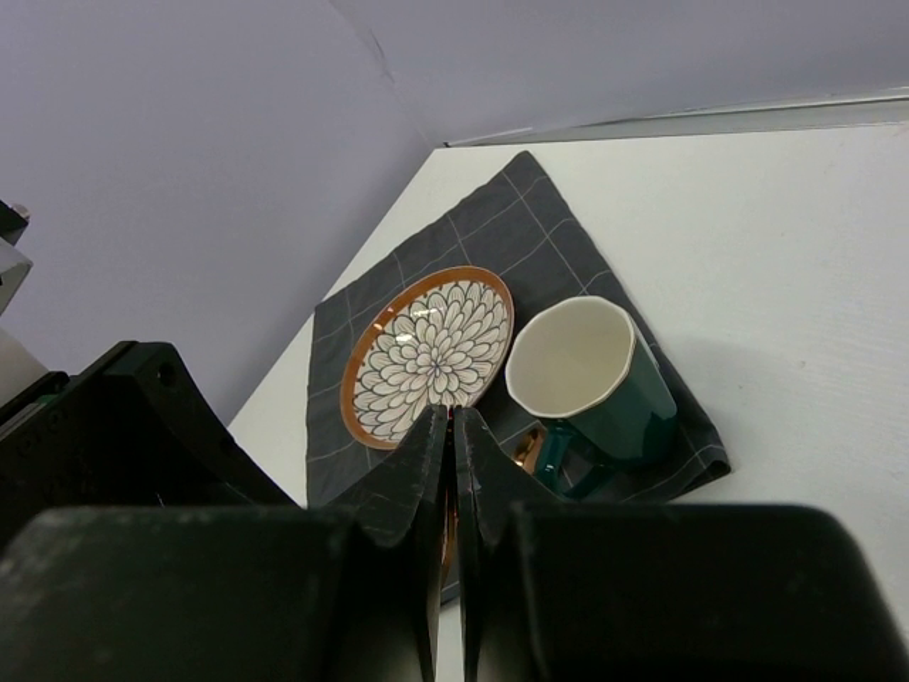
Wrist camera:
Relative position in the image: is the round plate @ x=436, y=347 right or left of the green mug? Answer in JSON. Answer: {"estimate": "left"}
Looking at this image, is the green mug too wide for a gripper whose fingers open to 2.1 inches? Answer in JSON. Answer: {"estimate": true}
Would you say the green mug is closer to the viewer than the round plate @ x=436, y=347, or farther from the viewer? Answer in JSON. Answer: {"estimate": "closer"}
